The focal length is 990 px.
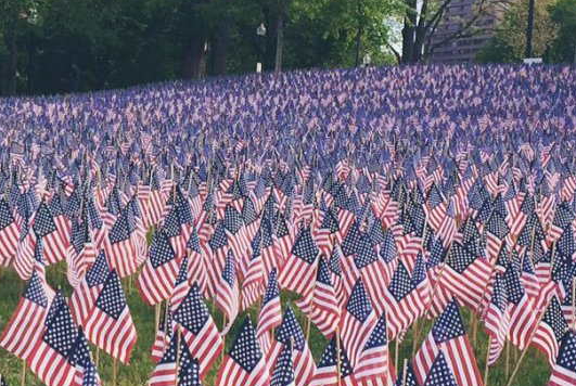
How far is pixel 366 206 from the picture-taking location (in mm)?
12877

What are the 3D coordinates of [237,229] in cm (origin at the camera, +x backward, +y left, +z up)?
(-1129, 57, -41)

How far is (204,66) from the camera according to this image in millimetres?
54460

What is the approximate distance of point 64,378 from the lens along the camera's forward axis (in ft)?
23.1

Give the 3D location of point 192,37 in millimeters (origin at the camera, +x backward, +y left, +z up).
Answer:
(-50269, 4802, 7846)

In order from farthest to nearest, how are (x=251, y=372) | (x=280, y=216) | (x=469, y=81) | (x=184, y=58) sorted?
(x=184, y=58), (x=469, y=81), (x=280, y=216), (x=251, y=372)

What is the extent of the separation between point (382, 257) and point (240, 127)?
1412 cm

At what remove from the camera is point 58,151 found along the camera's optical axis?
1906cm

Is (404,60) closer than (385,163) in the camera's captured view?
No

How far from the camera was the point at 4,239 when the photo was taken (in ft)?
37.5

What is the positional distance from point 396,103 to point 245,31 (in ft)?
95.6

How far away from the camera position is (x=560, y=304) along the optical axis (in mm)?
8455

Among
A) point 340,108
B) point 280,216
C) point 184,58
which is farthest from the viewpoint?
point 184,58

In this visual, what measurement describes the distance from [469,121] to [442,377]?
1946 cm

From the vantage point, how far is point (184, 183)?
14.9 m

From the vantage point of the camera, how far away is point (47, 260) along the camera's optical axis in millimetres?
11217

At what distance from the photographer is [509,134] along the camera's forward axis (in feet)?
72.8

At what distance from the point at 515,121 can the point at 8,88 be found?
99.8 ft

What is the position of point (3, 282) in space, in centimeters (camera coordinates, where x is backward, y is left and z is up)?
(-1205, 339, -107)

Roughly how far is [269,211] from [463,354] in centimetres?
567

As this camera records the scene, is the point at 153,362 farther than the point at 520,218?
No

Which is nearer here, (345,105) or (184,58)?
(345,105)

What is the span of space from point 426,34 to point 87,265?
57.1 meters
